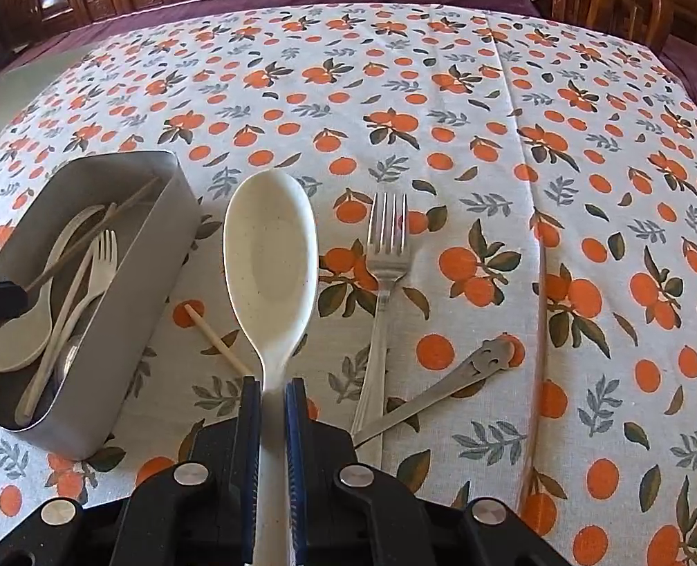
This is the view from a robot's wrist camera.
Operator: Tell me which of pixel column 54, row 56 and pixel column 577, row 418 is more distant from the lens. Reply in plain English.
Robot: Pixel column 54, row 56 is further away.
Operator: Quick one: pixel column 153, row 546 nearer the lens than pixel column 108, row 33? True or false?
Robot: True
Operator: From the camera, how far is pixel column 68, row 43? Reply in plain English.
Robot: I'd estimate 107.1 centimeters.
Operator: Guess how far pixel column 496, row 114 is from the lens. Reply in plain English.
Robot: Close to 35.7 centimeters.
Operator: I want to know how far pixel column 27, row 164 is from the camera. Reply in plain English.
Robot: 38.9 centimeters or so.
